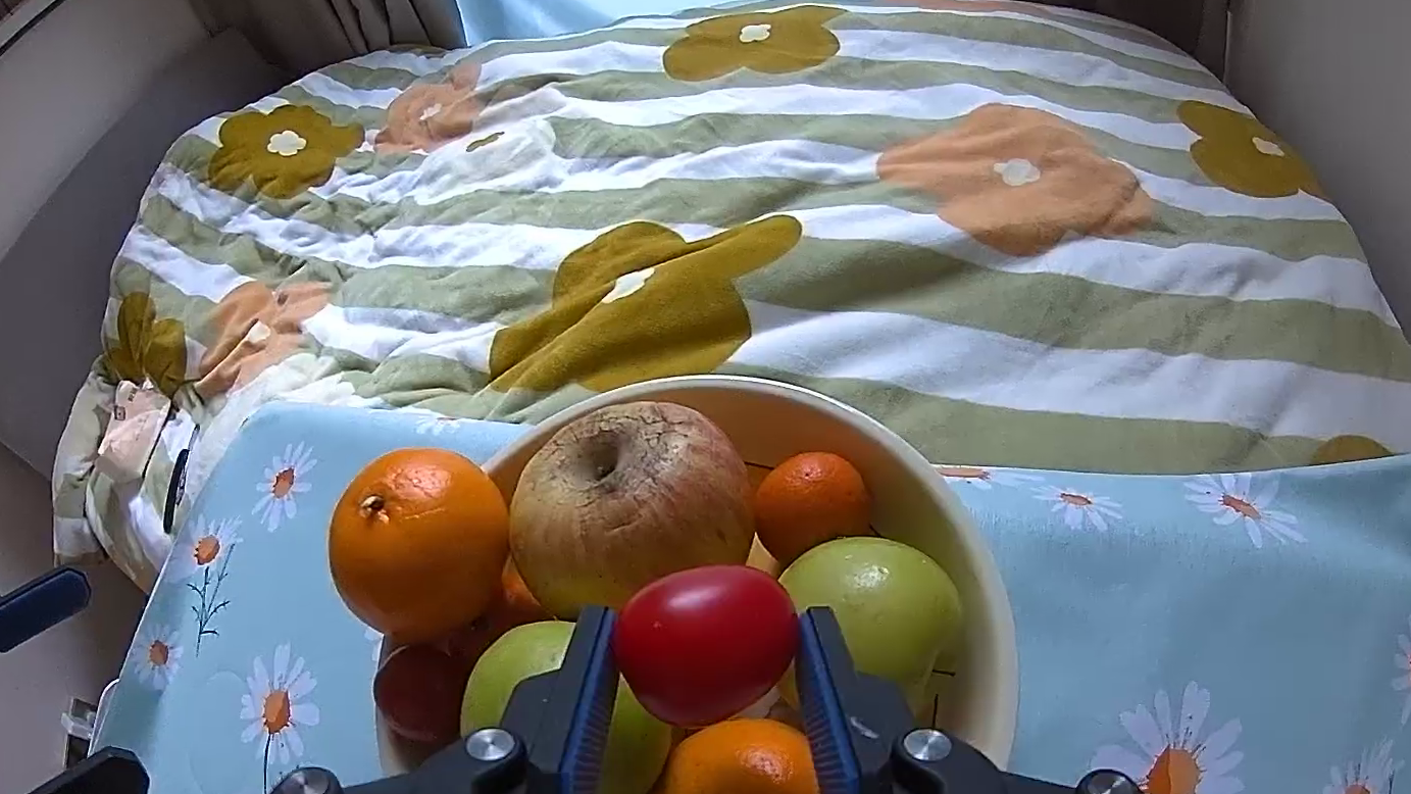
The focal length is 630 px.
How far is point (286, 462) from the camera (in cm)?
30.5
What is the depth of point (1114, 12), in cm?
74.3
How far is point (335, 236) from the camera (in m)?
0.80
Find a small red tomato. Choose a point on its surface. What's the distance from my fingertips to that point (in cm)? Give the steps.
Where the fingertips would meet: pixel (707, 642), depth ≈ 12.9 cm
Small red tomato: pixel (708, 636), depth ≈ 10.7 cm
Ahead = object depth - fingertip depth = 10.7 - 12.9 = -2.2 cm
Right of the fingertips ≈ 0.0 cm
Down from the fingertips ≈ -0.7 cm
Straight-line distance = sqrt(ahead^2 + right^2 + down^2) = sqrt((-2.2)^2 + 0.0^2 + (-0.7)^2) = 2.3 cm
